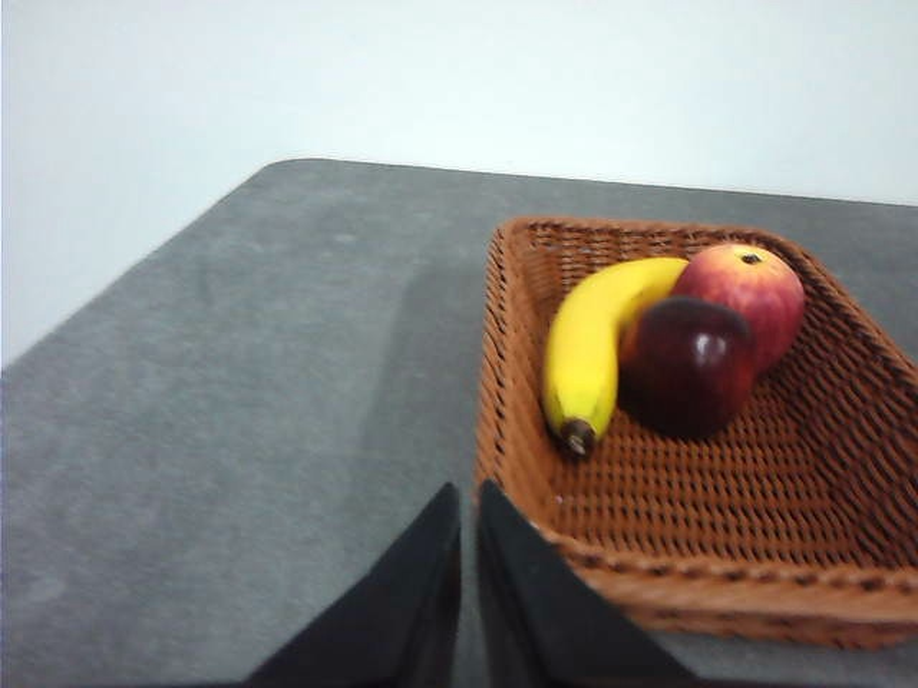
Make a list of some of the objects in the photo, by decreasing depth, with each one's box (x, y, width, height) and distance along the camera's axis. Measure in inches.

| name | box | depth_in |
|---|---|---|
| dark red apple | [671, 244, 134, 130] | 13.2 |
| yellow banana | [542, 257, 145, 200] | 11.8 |
| dark red apple | [618, 297, 138, 142] | 11.8 |
| brown woven basket | [476, 218, 442, 430] | 11.1 |

